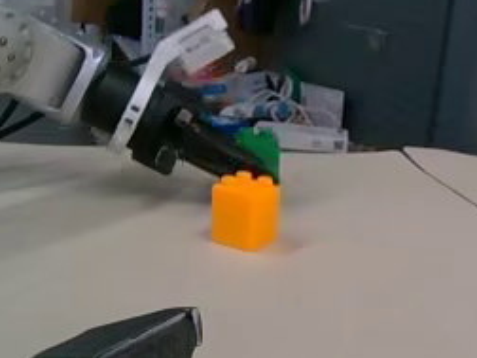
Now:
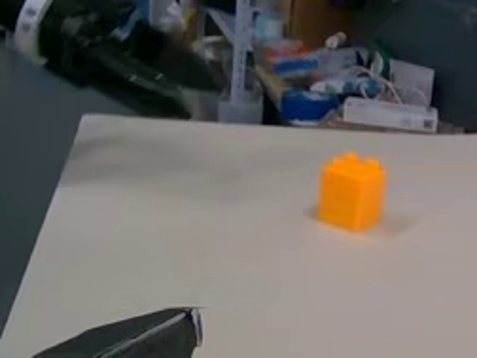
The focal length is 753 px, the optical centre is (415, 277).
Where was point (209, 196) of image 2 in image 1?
[97, 220]
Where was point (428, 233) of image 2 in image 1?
[326, 250]
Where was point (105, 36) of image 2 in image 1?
moved
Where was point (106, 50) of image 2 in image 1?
moved
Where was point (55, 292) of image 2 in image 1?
out of view
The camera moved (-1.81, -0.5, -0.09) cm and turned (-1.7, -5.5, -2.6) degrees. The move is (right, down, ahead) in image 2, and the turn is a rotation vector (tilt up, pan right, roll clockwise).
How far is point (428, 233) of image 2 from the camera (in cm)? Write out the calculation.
Same point in image 1: (326, 250)
Lens distortion: small
Without the rotation = (326, 250) rotated by (1.7, 5.5, 2.6) degrees = (400, 225)
Shift in x = 400 - 428 = -28 px
Pixels from centre = 400 - 415 = -15 px
Depth = (focal length × move right - pixels from centre × move ahead) / shift = (753 × (-1.81) - (-15) × (-0.09)) / (-28) = (-1362.93 - 1.35) / (-28) = -1364.28 / (-28) = 48.7 cm
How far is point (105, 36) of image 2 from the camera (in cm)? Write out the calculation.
Same point in image 1: it moved, so can't triangulate
Estimated depth ≈ 46.1 cm
